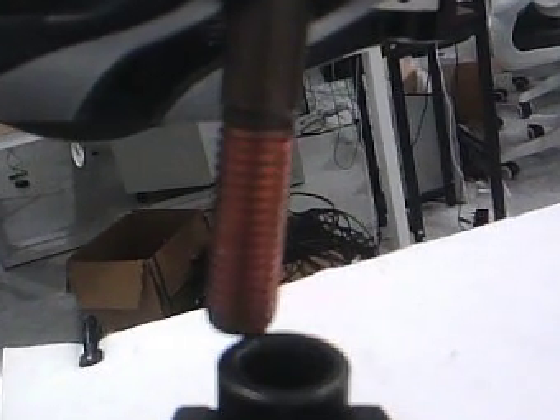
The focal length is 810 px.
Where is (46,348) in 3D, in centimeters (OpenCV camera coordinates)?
(-22.3, 13.2, 76.7)

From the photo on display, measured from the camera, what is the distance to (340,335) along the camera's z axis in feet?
2.236

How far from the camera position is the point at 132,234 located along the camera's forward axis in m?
2.385

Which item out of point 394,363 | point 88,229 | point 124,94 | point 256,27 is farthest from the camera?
point 88,229

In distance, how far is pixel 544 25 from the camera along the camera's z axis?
242.0 centimetres

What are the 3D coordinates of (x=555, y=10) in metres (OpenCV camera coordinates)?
(0.796, -0.573, 2.370)

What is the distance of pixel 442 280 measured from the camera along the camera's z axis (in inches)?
28.71

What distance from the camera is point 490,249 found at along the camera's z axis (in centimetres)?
76.6

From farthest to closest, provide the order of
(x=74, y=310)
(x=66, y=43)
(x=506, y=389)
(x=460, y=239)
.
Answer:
(x=74, y=310) → (x=460, y=239) → (x=506, y=389) → (x=66, y=43)

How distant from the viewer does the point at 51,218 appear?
129.38 inches

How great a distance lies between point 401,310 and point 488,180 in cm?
197.2

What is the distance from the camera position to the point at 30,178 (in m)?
3.612

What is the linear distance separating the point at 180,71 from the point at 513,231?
695mm

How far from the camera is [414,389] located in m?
0.591

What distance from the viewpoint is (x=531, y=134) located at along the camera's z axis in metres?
2.886

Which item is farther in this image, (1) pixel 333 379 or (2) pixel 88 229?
(2) pixel 88 229

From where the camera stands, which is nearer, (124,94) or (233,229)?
(233,229)

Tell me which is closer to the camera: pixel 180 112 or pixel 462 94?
pixel 180 112

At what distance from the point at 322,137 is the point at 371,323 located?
282.5 cm

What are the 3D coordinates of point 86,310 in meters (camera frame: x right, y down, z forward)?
(-0.531, 0.276, 2.203)

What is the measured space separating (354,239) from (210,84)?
2018 mm

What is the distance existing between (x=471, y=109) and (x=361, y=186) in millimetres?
473

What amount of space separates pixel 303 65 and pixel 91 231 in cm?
305.7
